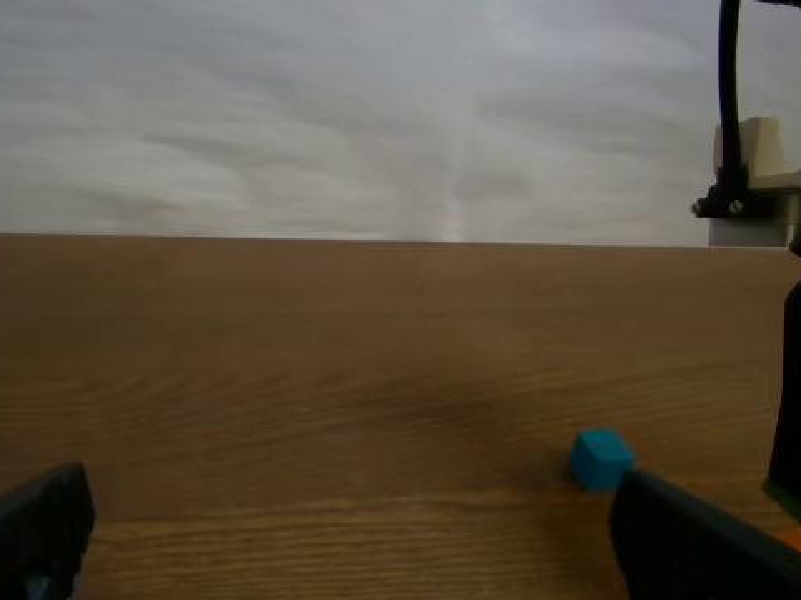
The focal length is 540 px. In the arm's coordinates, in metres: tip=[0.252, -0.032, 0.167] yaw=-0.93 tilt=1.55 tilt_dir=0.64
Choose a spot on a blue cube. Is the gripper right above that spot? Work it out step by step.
Blue cube: pixel (603, 457)
Where the gripper would land: below the picture
Offset right in the picture ≈ 0.161 m
Offset up in the picture ≈ 0.189 m
Picture right, in the arm's axes = (cos(yaw), sin(yaw)) = (cos(-0.93), sin(-0.93)) = (0.598, -0.802)
Picture up, in the arm's axes = (-sin(yaw), cos(yaw)) = (0.802, 0.598)
Move = offset right × picture right + offset up × picture up = 0.161 × (0.598, -0.802) + 0.189 × (0.802, 0.598) = (0.248, -0.016) m
New position = tip + move = (0.252, -0.032) + (0.248, -0.016) = (0.500, -0.048) m
Length of the move = √(0.248² + (-0.016)²) = 0.249 m
Lined up (within 0.02 m)? 0.249 ≥ 0.02, so no
